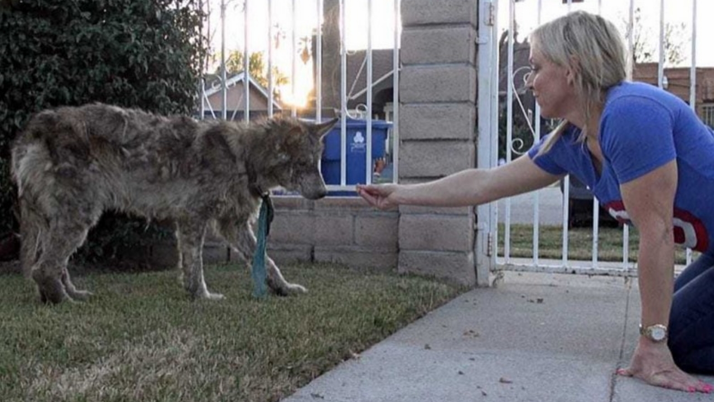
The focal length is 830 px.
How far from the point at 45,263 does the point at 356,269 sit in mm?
2303

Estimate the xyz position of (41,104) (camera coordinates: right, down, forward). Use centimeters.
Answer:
(-229, -70, 600)

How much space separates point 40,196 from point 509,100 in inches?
133

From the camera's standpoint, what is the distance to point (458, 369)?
3707mm

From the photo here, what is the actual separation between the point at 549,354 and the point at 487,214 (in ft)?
7.43

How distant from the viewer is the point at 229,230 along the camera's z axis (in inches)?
221

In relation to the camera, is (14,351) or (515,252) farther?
(515,252)

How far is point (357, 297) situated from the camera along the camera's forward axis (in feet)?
16.2

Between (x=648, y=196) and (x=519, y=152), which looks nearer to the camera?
(x=648, y=196)

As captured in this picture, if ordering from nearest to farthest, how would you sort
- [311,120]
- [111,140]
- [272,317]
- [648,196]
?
[648,196] → [272,317] → [111,140] → [311,120]

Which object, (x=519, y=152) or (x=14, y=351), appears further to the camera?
(x=519, y=152)

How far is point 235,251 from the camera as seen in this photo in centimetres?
575

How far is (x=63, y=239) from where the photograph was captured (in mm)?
5039

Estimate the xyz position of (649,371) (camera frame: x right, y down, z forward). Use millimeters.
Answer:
(1189, 690, 3363)

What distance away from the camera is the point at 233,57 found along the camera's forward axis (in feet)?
26.2

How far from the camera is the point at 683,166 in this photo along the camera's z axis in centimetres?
325

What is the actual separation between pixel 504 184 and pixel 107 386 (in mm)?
2037

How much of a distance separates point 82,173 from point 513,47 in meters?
3.39

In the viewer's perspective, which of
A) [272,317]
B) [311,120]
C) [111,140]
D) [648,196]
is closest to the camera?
[648,196]

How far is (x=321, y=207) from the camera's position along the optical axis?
6582mm

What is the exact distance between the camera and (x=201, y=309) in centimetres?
461

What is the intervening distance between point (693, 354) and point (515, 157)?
3.91 meters

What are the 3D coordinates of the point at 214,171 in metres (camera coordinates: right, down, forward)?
(-0.93, -0.19, 5.39)
